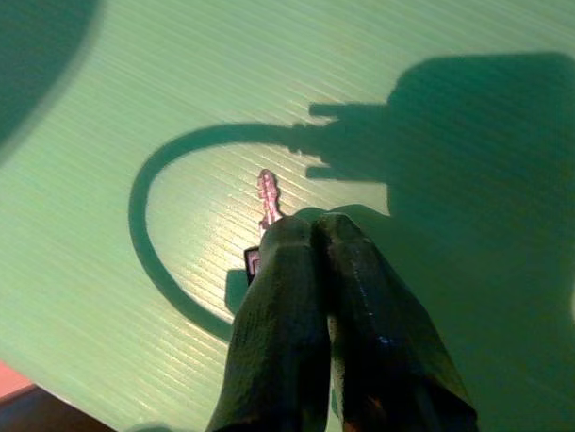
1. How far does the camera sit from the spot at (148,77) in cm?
11.6 cm
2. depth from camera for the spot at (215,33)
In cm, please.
11.2 cm
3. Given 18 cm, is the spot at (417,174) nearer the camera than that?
yep
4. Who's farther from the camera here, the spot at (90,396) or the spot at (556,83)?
the spot at (90,396)
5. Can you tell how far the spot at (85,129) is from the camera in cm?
12.0 cm
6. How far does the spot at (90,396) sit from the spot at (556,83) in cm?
16.4 cm
